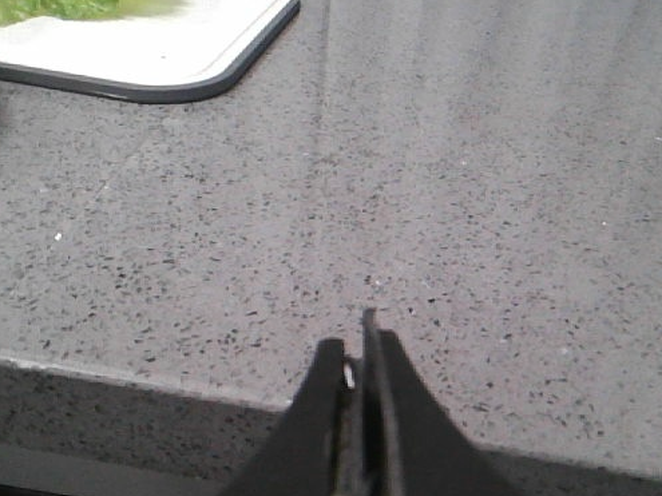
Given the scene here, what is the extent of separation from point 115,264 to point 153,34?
22.1 centimetres

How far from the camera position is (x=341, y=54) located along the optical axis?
42.4 centimetres

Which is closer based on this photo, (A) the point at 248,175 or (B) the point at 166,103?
(A) the point at 248,175

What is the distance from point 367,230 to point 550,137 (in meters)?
0.147

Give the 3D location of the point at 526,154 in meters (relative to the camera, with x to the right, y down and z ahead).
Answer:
(0.100, -0.048, 0.332)

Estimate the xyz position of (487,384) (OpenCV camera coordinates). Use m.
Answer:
(0.048, 0.041, 0.203)

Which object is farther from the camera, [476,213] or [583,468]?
[476,213]

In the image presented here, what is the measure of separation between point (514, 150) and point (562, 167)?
25 millimetres

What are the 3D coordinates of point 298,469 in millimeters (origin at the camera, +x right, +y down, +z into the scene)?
(-4, 25, 76)

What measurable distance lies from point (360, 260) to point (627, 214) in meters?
0.132

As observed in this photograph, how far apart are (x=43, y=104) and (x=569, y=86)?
311mm

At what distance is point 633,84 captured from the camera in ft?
1.421

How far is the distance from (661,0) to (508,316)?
565 millimetres

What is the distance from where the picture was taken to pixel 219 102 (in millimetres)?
347

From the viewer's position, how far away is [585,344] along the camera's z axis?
22.1 centimetres

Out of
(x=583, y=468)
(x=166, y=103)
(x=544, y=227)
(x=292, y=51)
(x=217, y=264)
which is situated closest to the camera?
(x=583, y=468)

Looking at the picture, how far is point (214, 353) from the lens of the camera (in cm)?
20.2

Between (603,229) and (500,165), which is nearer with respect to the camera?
(603,229)

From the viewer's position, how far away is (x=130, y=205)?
260 mm

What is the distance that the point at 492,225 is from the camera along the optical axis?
0.274 m

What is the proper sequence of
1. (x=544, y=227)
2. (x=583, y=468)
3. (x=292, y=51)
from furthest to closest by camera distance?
(x=292, y=51) > (x=544, y=227) > (x=583, y=468)

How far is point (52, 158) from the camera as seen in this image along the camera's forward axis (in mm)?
283

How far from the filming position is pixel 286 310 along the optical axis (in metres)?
0.220
